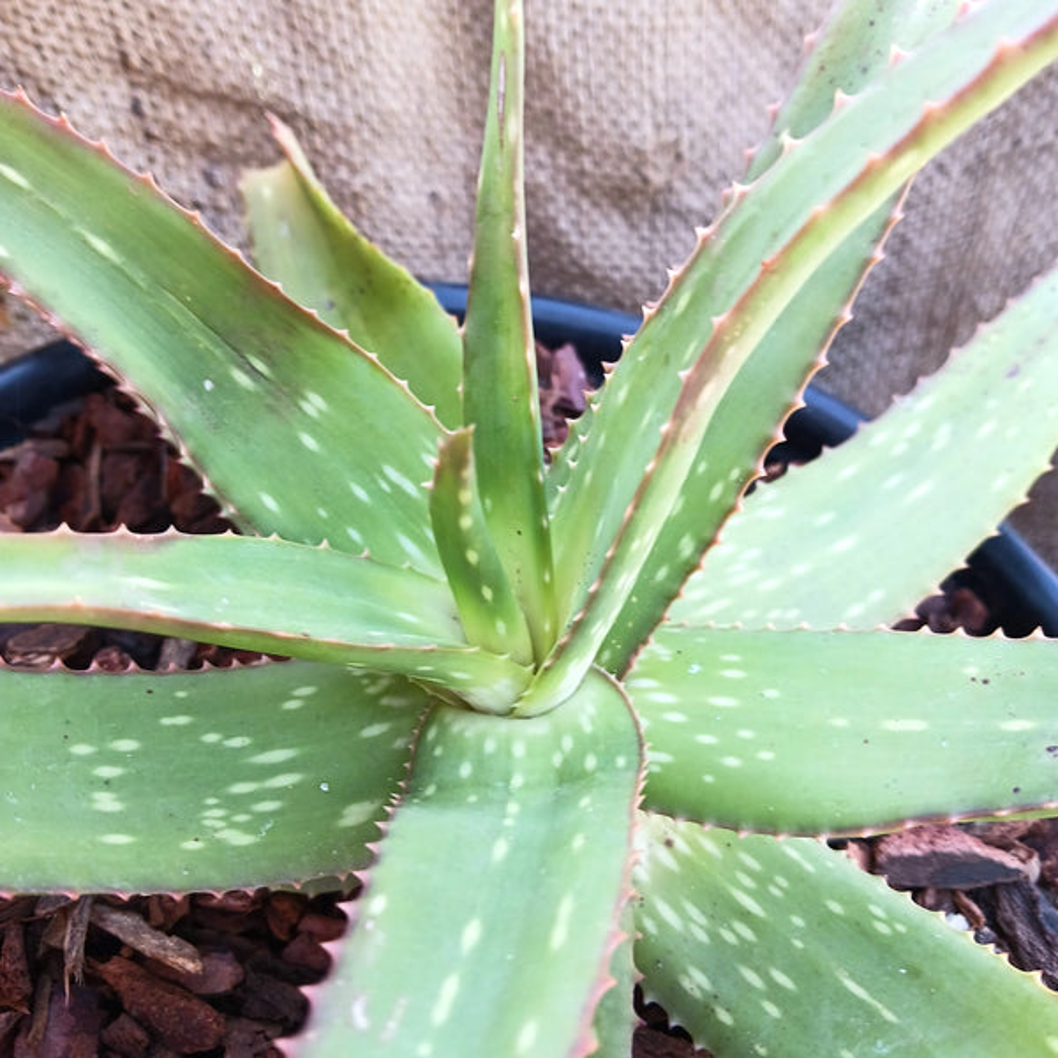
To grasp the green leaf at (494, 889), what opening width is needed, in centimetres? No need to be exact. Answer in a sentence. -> The green leaf at (494, 889) is approximately 6 cm in width.
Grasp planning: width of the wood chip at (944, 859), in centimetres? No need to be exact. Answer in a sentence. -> The physical width of the wood chip at (944, 859) comes out to 2 cm.
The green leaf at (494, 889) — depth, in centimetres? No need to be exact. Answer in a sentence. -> The distance from the camera to the green leaf at (494, 889) comes out to 36 cm.
